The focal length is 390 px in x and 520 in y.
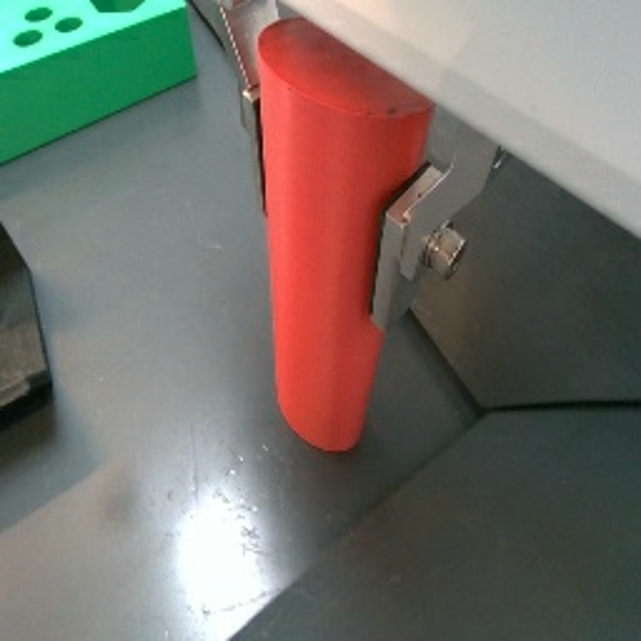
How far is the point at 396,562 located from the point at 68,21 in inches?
15.73

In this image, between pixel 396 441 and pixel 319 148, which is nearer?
pixel 319 148

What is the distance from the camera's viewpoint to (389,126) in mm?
104

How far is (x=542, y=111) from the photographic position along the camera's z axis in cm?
6.5

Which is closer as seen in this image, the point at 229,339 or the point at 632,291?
the point at 632,291

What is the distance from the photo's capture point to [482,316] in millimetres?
222

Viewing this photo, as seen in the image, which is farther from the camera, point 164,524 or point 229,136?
point 229,136

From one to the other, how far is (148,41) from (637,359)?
39.0 centimetres

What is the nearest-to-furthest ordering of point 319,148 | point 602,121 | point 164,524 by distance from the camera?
1. point 602,121
2. point 319,148
3. point 164,524

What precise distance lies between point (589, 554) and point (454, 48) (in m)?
0.14

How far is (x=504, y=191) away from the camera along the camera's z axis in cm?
21.9

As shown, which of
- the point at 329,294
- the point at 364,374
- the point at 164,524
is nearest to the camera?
the point at 329,294

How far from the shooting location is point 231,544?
7.60 inches

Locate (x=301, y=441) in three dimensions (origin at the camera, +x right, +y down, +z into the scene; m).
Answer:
(-0.006, 0.051, 0.218)

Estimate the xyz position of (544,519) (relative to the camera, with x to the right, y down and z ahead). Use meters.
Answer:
(0.091, 0.058, 0.152)

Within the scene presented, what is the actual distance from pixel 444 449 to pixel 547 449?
0.176 feet

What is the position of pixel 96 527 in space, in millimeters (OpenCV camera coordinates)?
(-109, 78, 195)

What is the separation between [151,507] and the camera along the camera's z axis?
200 mm

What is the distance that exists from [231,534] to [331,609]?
62 mm

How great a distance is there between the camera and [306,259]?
134 mm

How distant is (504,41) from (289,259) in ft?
0.28

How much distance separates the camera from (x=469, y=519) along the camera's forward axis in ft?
0.54

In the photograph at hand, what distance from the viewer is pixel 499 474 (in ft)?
0.59
